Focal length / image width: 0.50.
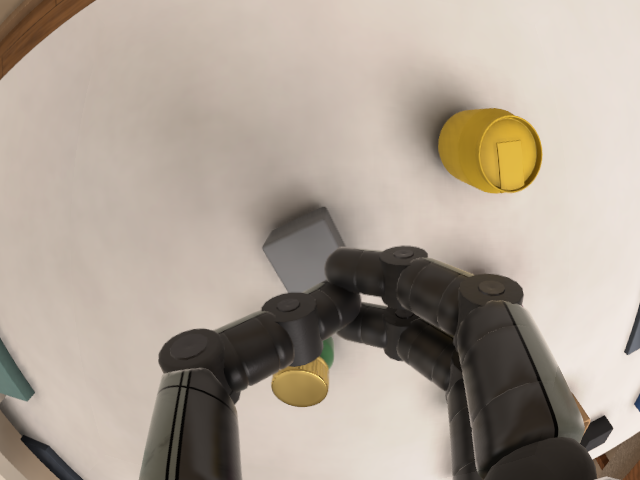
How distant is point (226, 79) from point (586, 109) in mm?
254

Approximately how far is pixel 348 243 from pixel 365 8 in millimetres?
150

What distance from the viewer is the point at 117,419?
303 millimetres

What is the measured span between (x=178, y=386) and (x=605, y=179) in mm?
295

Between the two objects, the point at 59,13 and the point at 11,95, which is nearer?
the point at 11,95

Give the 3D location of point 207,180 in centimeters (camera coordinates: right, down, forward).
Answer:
(-7.3, -3.9, 19.5)

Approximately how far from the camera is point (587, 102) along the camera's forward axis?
6.26 inches

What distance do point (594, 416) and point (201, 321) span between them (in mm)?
515

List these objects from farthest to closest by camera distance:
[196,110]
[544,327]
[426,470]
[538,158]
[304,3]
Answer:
[426,470] > [544,327] > [196,110] > [304,3] > [538,158]

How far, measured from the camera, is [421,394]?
25.2 centimetres

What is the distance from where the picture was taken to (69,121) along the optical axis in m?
0.182

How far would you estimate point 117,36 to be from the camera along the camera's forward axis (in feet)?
0.526

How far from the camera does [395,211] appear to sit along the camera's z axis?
0.646 ft

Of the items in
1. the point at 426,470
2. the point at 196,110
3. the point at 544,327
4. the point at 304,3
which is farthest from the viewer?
the point at 426,470

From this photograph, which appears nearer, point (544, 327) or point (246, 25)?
point (246, 25)

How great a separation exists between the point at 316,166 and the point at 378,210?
0.156 feet

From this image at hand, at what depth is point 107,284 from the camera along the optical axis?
22.9 cm

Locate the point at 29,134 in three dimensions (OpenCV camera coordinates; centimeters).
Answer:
(-25.5, -9.3, 18.5)

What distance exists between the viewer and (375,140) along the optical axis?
18.2 centimetres

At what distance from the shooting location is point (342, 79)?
0.171m

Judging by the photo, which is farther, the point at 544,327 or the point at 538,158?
the point at 544,327

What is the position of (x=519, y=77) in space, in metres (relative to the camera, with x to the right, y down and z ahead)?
(0.131, -0.106, 0.160)

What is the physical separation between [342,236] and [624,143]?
24.8 cm
